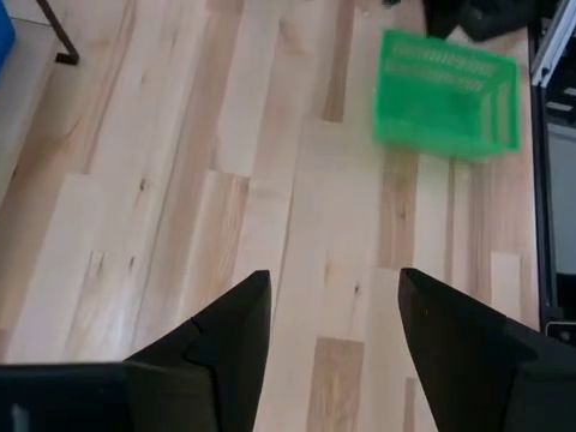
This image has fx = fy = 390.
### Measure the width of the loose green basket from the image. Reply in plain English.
About 16.7 centimeters.

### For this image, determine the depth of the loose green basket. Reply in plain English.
The depth is 47.3 centimeters.

